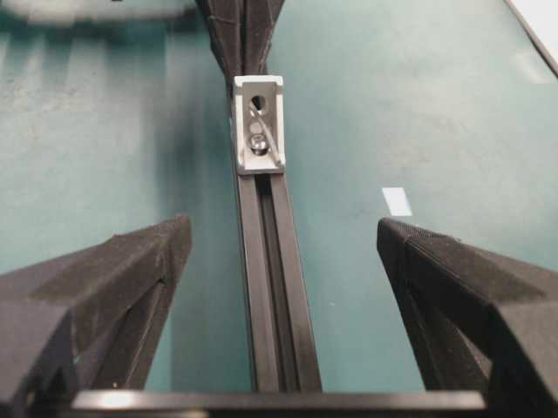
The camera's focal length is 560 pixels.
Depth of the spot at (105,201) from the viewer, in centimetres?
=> I'd say 24.8 centimetres.
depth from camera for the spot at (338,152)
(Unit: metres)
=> That's 0.282 metres.
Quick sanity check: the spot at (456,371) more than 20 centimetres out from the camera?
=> no
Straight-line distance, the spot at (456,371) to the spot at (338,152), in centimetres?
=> Best guess: 17.1 centimetres.
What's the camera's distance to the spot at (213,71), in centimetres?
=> Somewhere near 31.6 centimetres.
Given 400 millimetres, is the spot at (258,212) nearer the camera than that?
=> yes
